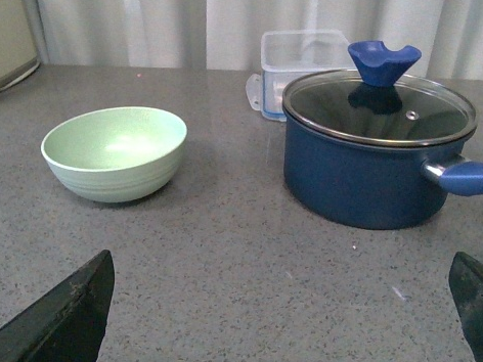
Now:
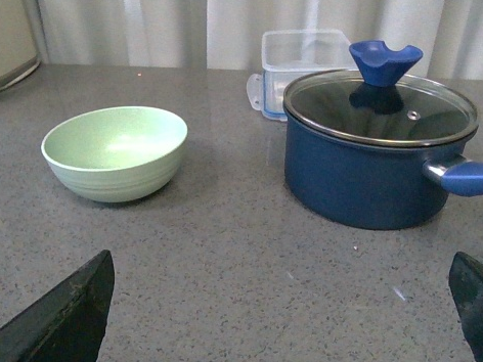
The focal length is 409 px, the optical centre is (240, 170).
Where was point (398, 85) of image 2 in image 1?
[397, 85]
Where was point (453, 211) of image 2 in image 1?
[452, 210]
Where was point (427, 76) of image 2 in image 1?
[426, 76]
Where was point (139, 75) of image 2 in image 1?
[139, 75]
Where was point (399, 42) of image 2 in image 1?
[398, 42]
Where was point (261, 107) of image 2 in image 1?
[260, 108]
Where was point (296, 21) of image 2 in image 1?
[295, 22]
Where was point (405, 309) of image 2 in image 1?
[404, 308]
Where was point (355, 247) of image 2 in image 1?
[354, 247]
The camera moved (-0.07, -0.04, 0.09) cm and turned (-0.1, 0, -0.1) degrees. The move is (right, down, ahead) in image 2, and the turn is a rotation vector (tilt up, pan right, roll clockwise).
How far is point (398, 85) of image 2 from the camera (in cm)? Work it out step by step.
Match in image 1: (397, 85)
Lens distortion: small
Corrected for the turn = (397, 85) rotated by (0.1, 0, 0.1) degrees = (397, 85)
Parallax in x = 397 - 398 = -1 px, too small to triangulate
Estimated depth ≈ 39.3 cm
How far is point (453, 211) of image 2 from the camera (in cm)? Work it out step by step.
Match in image 1: (452, 210)
Lens distortion: small
Corrected for the turn = (452, 210) rotated by (0.1, 0, 0.1) degrees = (452, 210)
Parallax in x = 452 - 453 = -1 px, too small to triangulate
Estimated depth ≈ 37.5 cm
